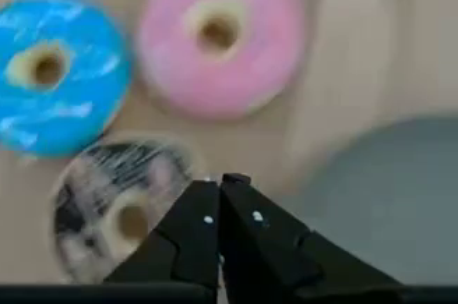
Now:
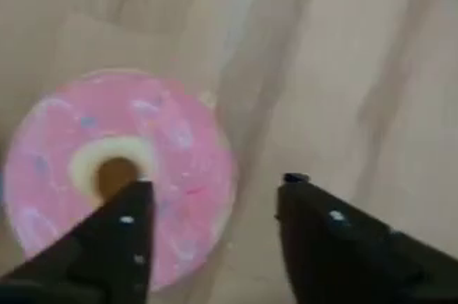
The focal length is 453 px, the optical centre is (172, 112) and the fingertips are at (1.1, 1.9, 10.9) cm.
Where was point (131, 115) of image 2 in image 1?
out of view
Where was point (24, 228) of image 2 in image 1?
[156, 60]
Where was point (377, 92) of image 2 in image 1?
out of view
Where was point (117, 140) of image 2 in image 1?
out of view
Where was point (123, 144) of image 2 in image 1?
[221, 2]
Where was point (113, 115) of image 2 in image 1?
out of view
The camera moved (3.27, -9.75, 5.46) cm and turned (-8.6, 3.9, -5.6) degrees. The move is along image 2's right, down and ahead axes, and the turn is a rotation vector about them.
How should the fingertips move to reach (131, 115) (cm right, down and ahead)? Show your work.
In image 1: out of view, so can't triangulate
Estimated depth ≈ 15.6 cm
Right of the camera = (x - centre x) × depth / focal length = (131 - 172) × 15.6 / 453 = -1.4 cm
Down from the camera = (y - centre y) × depth / focal length = (115 - 112) × 15.6 / 453 = 0.1 cm
From the fingertips = (right, down, depth) - fingertips = (-1.4, 0.1, 15.6) - (1.1, 1.9, 10.9) = (-2.5, -1.8, 4.7) cm
If I closed now, would that point be between the fingertips? no
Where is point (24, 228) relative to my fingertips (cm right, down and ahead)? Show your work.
In image 1: (156, 60)
Lens distortion: small
Corrected for the turn = (156, 60) rotated by (8.6, -3.9, 5.6) degrees = (133, -14)
Parallax in y = -14 - 228 = -242 px
Pixels from centre = -14 - 112 = -126 px
Depth = (focal length × move down - pixels from centre × move ahead) / parallax = (453 × (-9.75) - (-126) × 5.46) / (-242) = (-4416.75 - (-687.96)) / (-242) = -3728.79 / (-242) = 15.4 cm
Right of the camera = (x - centre x) × depth / focal length = (24 - 172) × 15.4 / 453 = -5.0 cm
Down from the camera = (y - centre y) × depth / focal length = (228 - 112) × 15.4 / 453 = 3.9 cm
From the fingertips = (right, down, depth) - fingertips = (-5.0, 3.9, 15.4) - (1.1, 1.9, 10.9) = (-6.1, 2.0, 4.5) cm
If I closed now, would that point be between the fingertips? no
